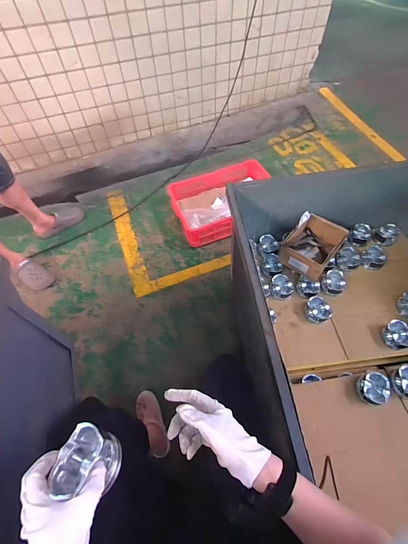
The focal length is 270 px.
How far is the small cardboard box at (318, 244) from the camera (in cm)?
96.0
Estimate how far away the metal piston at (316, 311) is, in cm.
90.7
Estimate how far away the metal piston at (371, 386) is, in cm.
75.2
